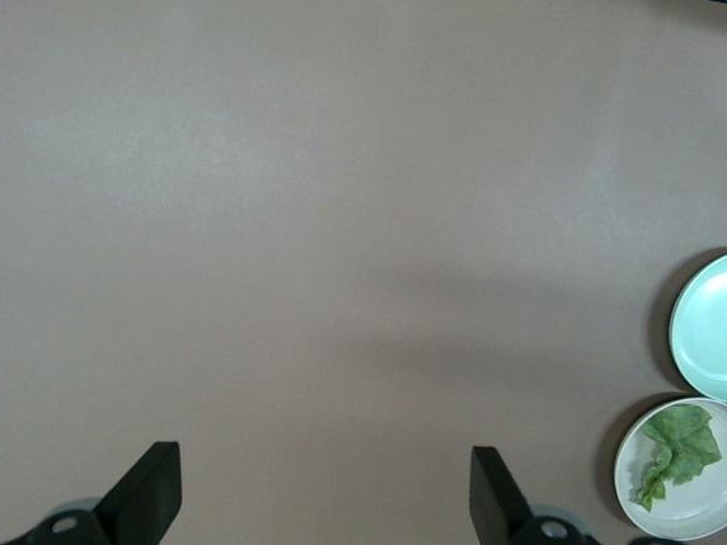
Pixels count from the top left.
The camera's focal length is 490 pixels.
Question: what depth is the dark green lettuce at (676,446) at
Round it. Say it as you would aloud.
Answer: sixty-four centimetres

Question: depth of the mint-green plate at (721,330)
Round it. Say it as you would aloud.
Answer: sixty-three centimetres

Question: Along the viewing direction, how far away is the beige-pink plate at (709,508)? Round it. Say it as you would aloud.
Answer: sixty-five centimetres

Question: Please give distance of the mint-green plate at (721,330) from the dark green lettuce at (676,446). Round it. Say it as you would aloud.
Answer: sixteen centimetres

